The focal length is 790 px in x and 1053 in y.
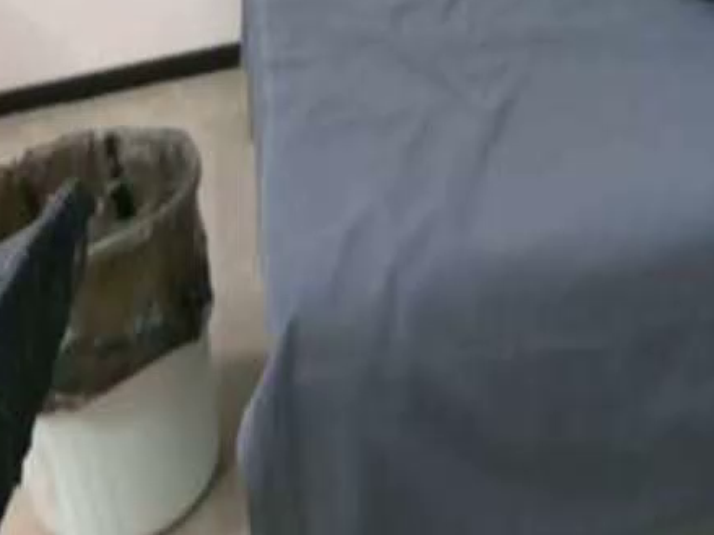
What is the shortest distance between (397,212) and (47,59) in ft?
5.131

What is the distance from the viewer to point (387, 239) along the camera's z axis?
54.2cm

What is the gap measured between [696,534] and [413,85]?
15.25 inches

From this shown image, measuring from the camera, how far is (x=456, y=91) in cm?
73.6

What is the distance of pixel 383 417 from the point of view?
517 millimetres

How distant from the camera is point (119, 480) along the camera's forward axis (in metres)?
0.768

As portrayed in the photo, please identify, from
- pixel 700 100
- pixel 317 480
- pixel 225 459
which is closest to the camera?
pixel 317 480

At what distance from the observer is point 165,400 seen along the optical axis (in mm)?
766

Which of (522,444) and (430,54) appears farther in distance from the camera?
(430,54)

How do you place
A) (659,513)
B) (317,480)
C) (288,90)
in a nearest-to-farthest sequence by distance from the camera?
(317,480)
(659,513)
(288,90)

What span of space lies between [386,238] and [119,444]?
1.148ft

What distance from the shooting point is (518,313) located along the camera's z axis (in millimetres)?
520

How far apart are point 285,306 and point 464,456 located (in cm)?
14.1

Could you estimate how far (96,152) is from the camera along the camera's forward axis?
883 mm

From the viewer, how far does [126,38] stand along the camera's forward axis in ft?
6.254

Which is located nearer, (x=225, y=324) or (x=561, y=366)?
(x=561, y=366)

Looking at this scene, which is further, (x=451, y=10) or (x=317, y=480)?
(x=451, y=10)

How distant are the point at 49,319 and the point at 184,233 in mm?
646

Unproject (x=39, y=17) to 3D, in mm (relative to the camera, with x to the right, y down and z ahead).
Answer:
(-736, -438, 1850)

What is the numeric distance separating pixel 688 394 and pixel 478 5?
50.5 centimetres

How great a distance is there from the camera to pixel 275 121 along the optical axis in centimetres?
72.8

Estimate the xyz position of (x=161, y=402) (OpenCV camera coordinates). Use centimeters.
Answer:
(-18.5, 9.6, 76.3)

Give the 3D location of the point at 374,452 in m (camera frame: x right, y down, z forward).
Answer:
(0.013, 0.091, 0.521)
